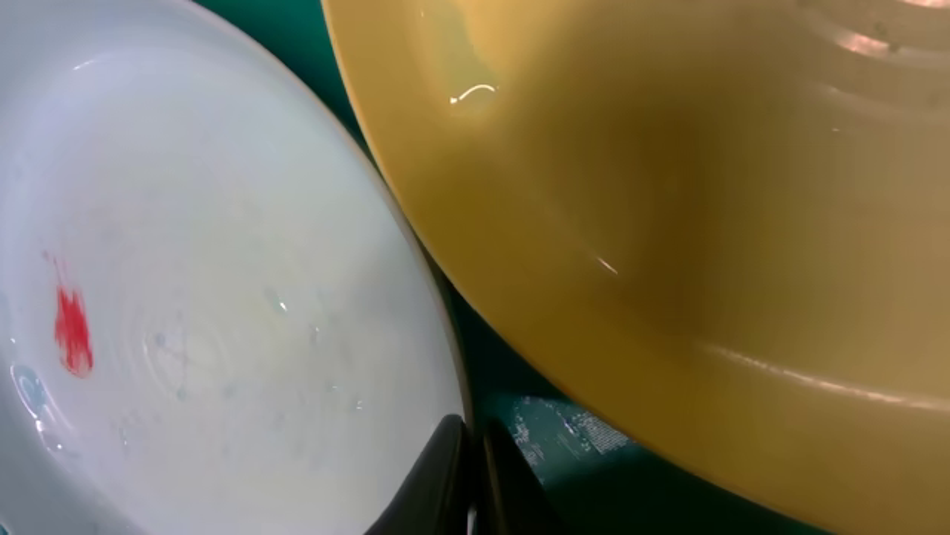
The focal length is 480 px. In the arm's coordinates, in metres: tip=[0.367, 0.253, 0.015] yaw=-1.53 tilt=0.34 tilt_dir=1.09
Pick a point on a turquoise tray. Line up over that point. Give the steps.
Turquoise tray: at (566, 431)
Where the gripper would land: (492, 399)
Gap right in the image ≈ 0.018 m
Gap up in the image ≈ -0.006 m
Image right, in the arm's axes = (cos(yaw), sin(yaw)) = (cos(-1.53), sin(-1.53)) = (0.041, -0.999)
Image up, in the arm's axes = (-sin(yaw), cos(yaw)) = (0.999, 0.041)
Move = gap right × image right + gap up × image up = 0.018 × (0.041, -0.999) + (-0.006) × (0.999, 0.041) = (-0.005, -0.018) m
Target = tip + move = (0.367, 0.253) + (-0.005, -0.018) = (0.362, 0.235) m
Length of the move = √((-0.005)² + (-0.018)²) = 0.019 m
Already lined up (within 0.02 m)? 0.019 < 0.02, so yes
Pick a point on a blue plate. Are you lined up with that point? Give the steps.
Blue plate: at (221, 299)
Where the gripper would land: (492, 399)
Gap right in the image ≈ -0.075 m
Gap up in the image ≈ 0.015 m
Image right, in the arm's axes = (cos(yaw), sin(yaw)) = (cos(-1.53), sin(-1.53)) = (0.041, -0.999)
Image up, in the arm's axes = (-sin(yaw), cos(yaw)) = (0.999, 0.041)
Move = gap right × image right + gap up × image up = -0.075 × (0.041, -0.999) + 0.015 × (0.999, 0.041) = (0.012, 0.076) m
Target = tip + move = (0.367, 0.253) + (0.012, 0.076) = (0.379, 0.329) m
Length of the move = √(0.012² + 0.076²) = 0.077 m
Lined up (within 0.02 m)? 0.077 ≥ 0.02, so no
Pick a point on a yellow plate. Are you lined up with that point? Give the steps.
Yellow plate: at (667, 223)
Where the gripper would land: (492, 399)
Gap right in the image ≈ 0.034 m
Gap up in the image ≈ 0.043 m
Image right, in the arm's axes = (cos(yaw), sin(yaw)) = (cos(-1.53), sin(-1.53)) = (0.041, -0.999)
Image up, in the arm's axes = (-sin(yaw), cos(yaw)) = (0.999, 0.041)
Move = gap right × image right + gap up × image up = 0.034 × (0.041, -0.999) + 0.043 × (0.999, 0.041) = (0.044, -0.032) m
Target = tip + move = (0.367, 0.253) + (0.044, -0.032) = (0.411, 0.221) m
Length of the move = √(0.044² + (-0.032)²) = 0.054 m
Lined up (within 0.02 m)? 0.054 ≥ 0.02, so no
